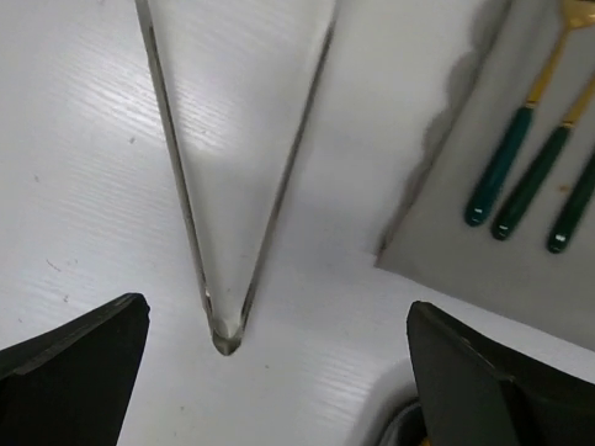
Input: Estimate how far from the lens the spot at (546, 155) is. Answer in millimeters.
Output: roughly 322mm
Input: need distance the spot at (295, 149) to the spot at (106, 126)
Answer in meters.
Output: roughly 0.118m
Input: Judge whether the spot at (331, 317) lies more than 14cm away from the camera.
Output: yes
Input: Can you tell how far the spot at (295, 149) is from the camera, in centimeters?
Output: roughly 31.5cm
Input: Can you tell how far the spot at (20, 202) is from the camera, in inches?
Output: roughly 12.0in
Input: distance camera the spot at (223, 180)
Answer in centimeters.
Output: roughly 31.4cm
